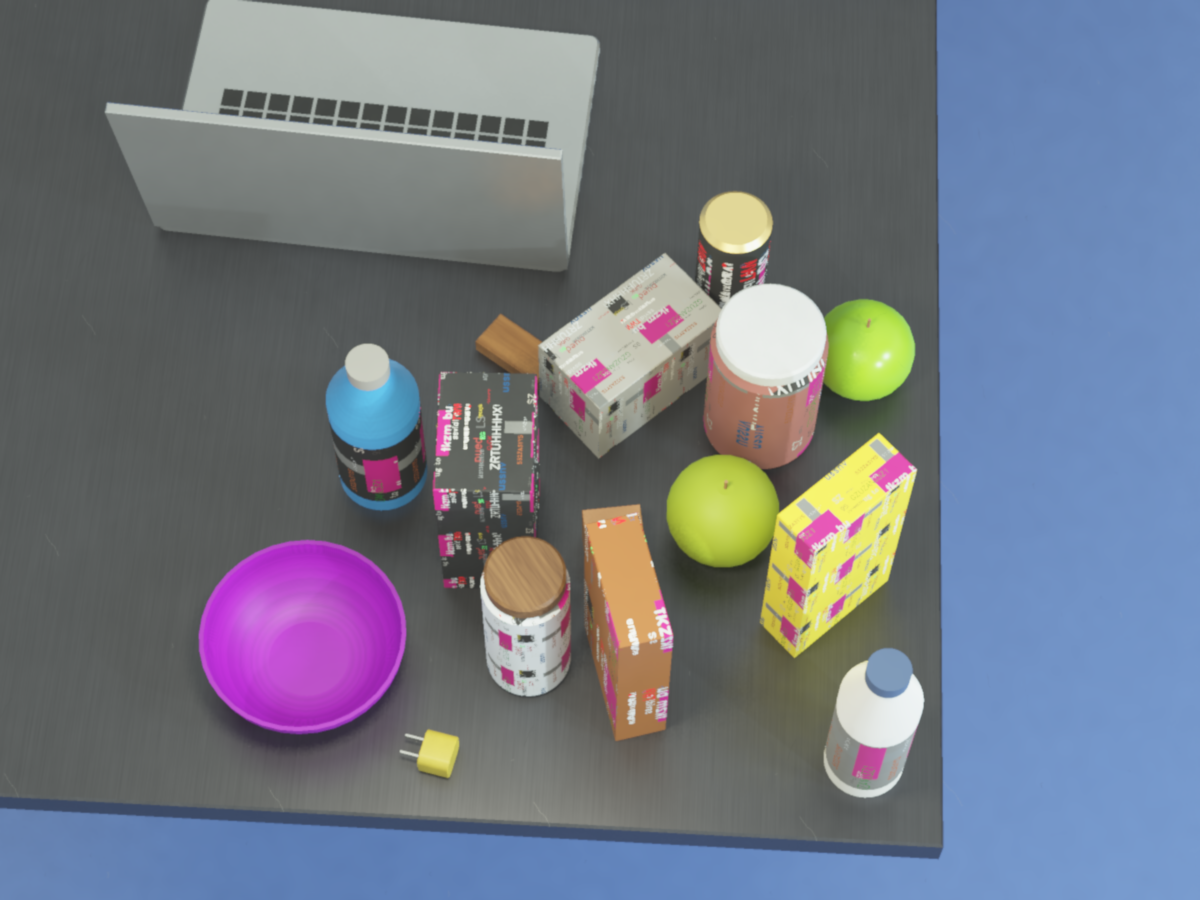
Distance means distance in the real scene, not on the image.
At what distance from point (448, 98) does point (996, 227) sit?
3.180 feet

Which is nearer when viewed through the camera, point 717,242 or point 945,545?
point 717,242

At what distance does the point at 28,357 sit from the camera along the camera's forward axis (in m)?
1.947

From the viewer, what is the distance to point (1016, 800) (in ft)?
8.293

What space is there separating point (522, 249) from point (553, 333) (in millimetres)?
69

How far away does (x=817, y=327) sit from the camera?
1.800 meters

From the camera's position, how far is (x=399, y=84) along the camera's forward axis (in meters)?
2.050

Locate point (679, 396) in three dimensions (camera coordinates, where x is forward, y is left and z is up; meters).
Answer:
(1.933, -0.060, 0.041)

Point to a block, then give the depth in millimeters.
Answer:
[510, 347], 1936 millimeters

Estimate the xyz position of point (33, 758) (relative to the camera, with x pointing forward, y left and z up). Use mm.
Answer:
(1799, 400, -218)

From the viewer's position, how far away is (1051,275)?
2805 mm

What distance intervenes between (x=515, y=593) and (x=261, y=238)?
44.7 cm

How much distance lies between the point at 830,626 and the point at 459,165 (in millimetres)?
427

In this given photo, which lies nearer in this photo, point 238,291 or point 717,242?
point 717,242

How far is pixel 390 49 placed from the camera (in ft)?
6.777

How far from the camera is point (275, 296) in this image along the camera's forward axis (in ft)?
6.473

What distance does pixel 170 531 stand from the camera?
1881mm

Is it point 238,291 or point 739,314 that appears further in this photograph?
point 238,291
